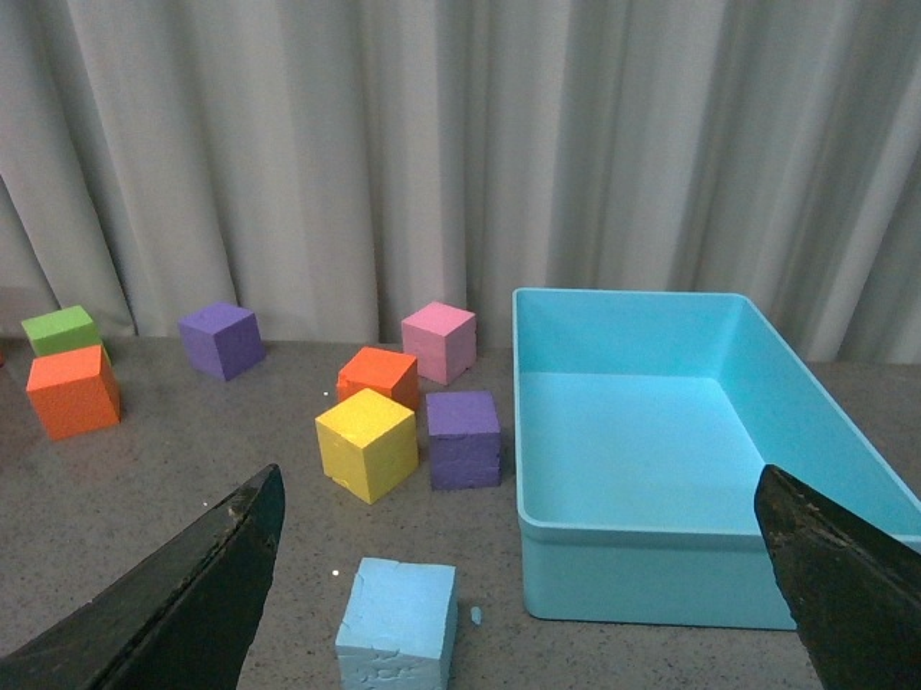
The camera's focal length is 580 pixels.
Moving forward 70 millimetres along where it's aimed, does the hand stay short of the block located at (395,640)?
Answer:
Yes
Work out whether, in its camera frame, the gripper shifts up or down to point straight at the block located at (395,640).
Answer:
Down
The block located at (395,640): left or right of the hand?
Answer:
Left
